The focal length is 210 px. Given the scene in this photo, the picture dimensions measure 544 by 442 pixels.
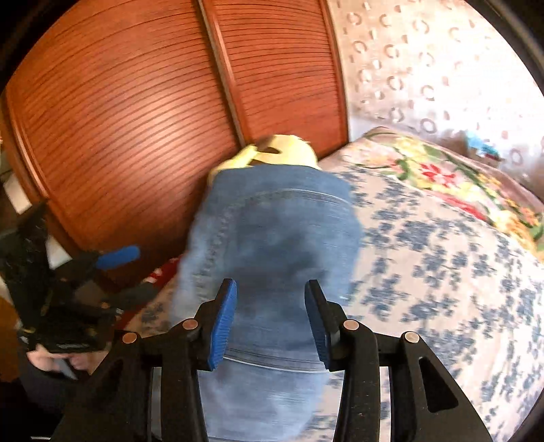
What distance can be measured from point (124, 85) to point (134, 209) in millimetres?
368

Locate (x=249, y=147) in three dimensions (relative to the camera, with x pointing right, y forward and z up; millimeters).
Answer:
(-65, 683, 289)

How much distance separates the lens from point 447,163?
82.7 cm

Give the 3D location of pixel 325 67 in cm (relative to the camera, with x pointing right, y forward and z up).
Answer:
(28.0, 82.4, 83.3)

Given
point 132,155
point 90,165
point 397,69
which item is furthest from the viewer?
point 397,69

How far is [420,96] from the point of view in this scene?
4.010ft

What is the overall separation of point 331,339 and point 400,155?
3.755 feet

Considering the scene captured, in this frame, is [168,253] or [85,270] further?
[168,253]

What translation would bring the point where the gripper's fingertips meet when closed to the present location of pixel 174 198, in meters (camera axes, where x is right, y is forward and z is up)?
(-0.302, 0.513, 0.151)

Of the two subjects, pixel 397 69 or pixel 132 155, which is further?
pixel 397 69

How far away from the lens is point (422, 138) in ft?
4.771

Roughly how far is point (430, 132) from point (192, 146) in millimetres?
1899

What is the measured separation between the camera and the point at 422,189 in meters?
0.728

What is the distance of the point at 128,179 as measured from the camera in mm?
509

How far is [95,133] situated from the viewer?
38.6 cm

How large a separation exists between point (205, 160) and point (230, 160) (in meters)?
0.084

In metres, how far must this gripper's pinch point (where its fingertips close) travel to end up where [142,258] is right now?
0.655

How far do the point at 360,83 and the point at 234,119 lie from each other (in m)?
1.681

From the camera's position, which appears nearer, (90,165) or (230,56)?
(90,165)

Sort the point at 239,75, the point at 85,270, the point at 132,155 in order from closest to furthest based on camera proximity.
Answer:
the point at 85,270, the point at 132,155, the point at 239,75

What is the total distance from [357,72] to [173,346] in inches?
89.42

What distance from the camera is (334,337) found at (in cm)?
7.8

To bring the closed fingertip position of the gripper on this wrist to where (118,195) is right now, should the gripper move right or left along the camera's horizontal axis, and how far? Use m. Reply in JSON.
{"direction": "left", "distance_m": 0.428}

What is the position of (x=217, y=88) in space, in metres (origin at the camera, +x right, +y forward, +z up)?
(-0.166, 0.571, 0.466)

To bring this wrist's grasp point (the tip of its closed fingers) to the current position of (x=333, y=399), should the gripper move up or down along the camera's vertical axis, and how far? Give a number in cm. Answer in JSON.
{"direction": "down", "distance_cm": 14.4}

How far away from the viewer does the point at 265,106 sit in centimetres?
72.6

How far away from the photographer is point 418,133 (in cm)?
146.3
